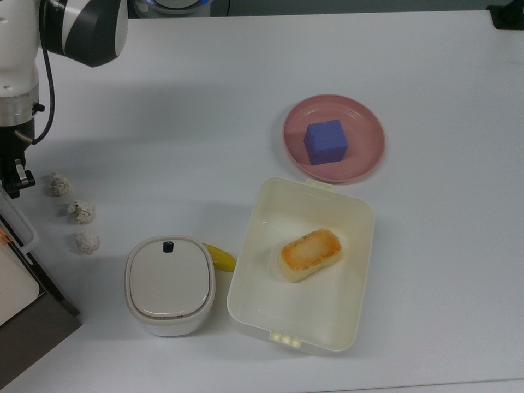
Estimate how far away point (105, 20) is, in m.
0.586
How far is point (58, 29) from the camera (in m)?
0.588
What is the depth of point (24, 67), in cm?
56.5
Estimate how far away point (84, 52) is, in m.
0.606
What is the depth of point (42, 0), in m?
0.577
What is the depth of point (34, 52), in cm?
56.3
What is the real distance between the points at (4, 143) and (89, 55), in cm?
16.2
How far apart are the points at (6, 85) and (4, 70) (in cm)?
2.4
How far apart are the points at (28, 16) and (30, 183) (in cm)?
24.4
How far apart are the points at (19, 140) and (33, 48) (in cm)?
13.9
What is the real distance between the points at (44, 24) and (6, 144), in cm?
16.4
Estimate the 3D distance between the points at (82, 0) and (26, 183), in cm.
25.9
